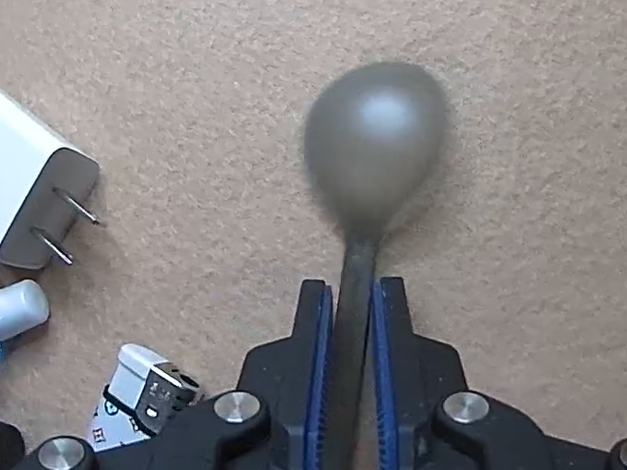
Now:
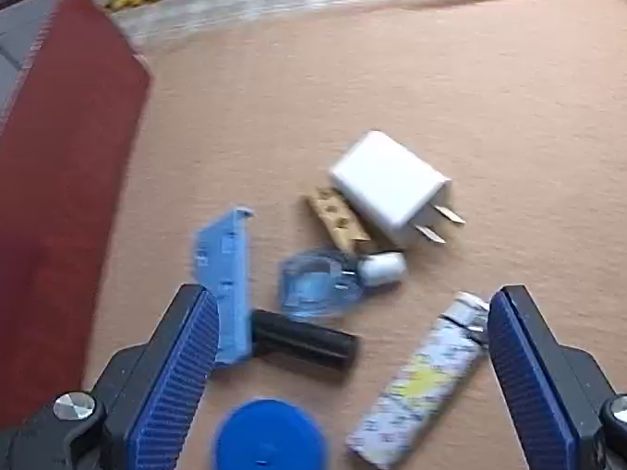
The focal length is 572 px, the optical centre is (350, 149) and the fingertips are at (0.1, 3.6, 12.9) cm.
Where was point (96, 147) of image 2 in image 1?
out of view
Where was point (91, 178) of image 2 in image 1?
out of view
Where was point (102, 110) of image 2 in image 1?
out of view
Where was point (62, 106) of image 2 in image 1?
out of view
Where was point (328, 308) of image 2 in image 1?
out of view
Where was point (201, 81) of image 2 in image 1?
out of view
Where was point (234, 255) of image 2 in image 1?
out of view
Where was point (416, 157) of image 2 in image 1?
[29, 110]
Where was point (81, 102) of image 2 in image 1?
out of view
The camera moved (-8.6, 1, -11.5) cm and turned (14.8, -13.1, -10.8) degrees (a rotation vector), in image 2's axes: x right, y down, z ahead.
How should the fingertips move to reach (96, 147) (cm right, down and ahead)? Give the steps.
Same point in image 1: out of view, so can't triangulate
Depth by eye ≈ 30.6 cm
Right of the camera ≈ -14.6 cm
Down from the camera ≈ -0.1 cm
Offset = (right, down, depth) - fingertips = (-14.6, -0.1, 30.6) - (0.1, 3.6, 12.9) = (-14.7, -3.7, 17.7) cm
Between the fingers? no
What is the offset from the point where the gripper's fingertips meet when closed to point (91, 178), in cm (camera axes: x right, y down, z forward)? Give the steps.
Same point in image 1: out of view, so can't triangulate
Depth by eye ≈ 29.9 cm
Right of the camera ≈ -14.6 cm
Down from the camera ≈ 1.6 cm
Offset = (right, down, depth) - fingertips = (-14.6, 1.6, 29.9) - (0.1, 3.6, 12.9) = (-14.7, -2.0, 17.0) cm
Between the fingers? no
